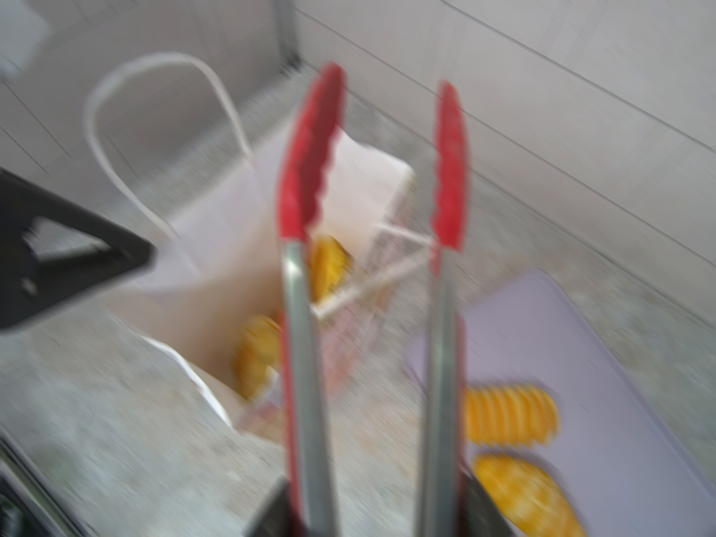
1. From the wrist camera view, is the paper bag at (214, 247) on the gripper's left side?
Yes.
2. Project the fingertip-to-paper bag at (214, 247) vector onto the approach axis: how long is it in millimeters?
~214 millimetres.
